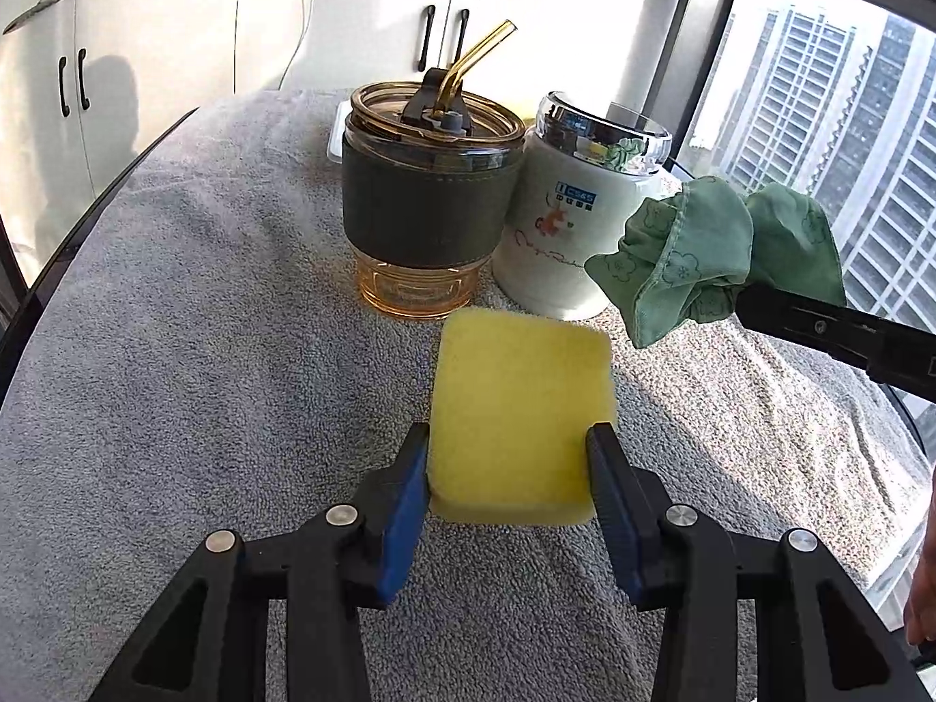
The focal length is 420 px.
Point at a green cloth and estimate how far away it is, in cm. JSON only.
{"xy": [692, 247], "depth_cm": 12.6}
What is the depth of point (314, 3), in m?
0.498
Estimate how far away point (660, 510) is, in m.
0.080
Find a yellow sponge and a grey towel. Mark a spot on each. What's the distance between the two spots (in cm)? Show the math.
Yellow sponge: pixel (521, 388), depth ≈ 12.3 cm
Grey towel: pixel (207, 376), depth ≈ 16.8 cm
Offset across the image ≈ 15.2 cm
Depth offset = 16.8 - 12.3 = 4.5 cm
Straight-line distance = √(offset across the image² + depth offset²) = √(15.2² + 4.5²) = 15.9 cm
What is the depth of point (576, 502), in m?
0.107
